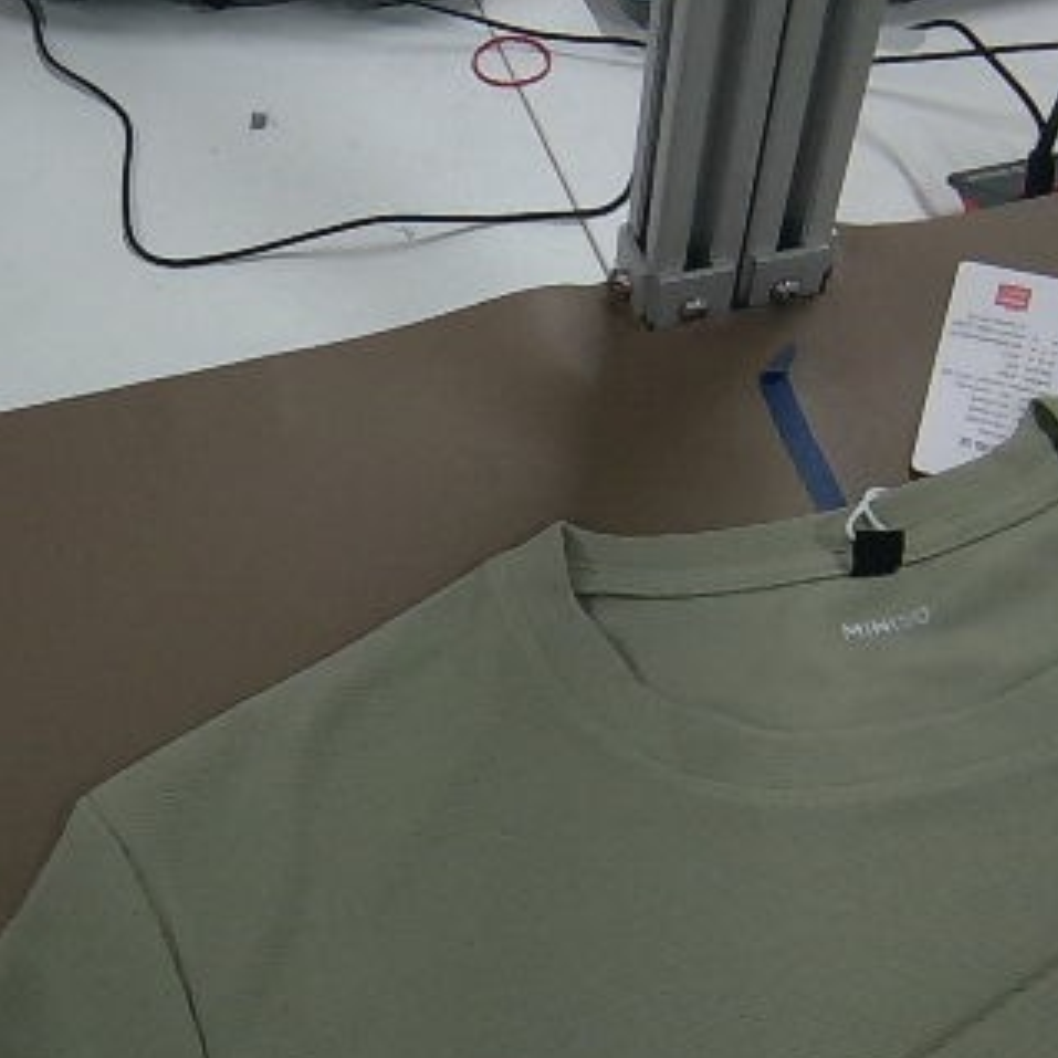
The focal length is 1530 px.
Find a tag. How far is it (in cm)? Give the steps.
Location: (1013, 320)
Edge pixels: (938, 362), (1057, 391)
Size in the image = sqrt((1057 - 938)**2 + (391 - 362)**2) = 122 px
Actual size ~ 3.8 cm
Depth = focal length * actual size / size in the image = 1530 * 3.8 / 122 = 47.7 cm
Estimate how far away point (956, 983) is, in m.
0.39
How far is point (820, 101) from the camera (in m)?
0.47
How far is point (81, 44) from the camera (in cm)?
84.0
